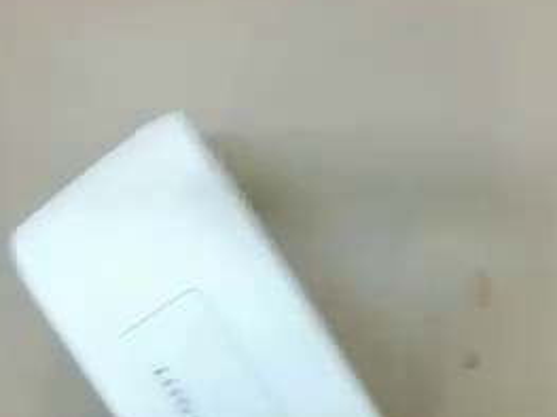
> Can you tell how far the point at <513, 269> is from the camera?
9.0 in
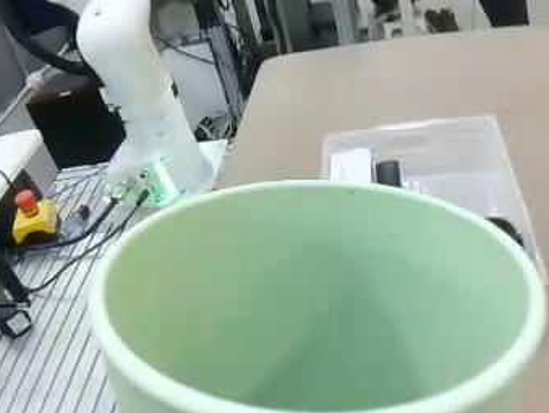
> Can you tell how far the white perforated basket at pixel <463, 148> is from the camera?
27.5 in
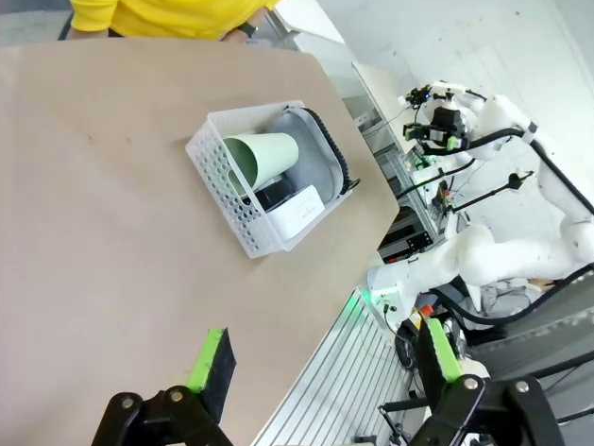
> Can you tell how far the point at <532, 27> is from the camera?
70.8 in
